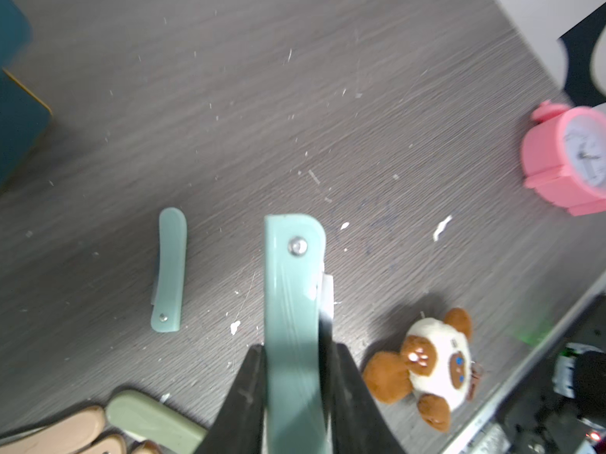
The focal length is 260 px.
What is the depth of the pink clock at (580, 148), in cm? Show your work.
Physical size ≈ 12.7 cm
Edges: (561, 206), (594, 110)
Apparent size = √((594 - 561)² + (206 - 110)²) = 102 px
Distance from the camera = focal length × physical size / apparent size = 260 × 12.7 / 102 = 32.4 cm
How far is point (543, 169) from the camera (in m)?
0.316
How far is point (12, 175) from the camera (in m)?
0.223
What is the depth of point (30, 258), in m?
0.213
